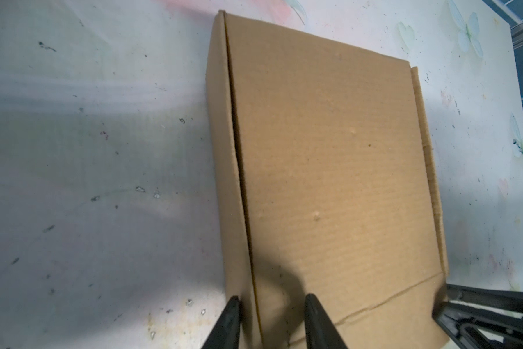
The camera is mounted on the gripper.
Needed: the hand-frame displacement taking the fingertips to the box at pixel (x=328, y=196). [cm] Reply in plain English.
3.3 cm to the right, 3.6 cm up and 3.4 cm forward to get there.
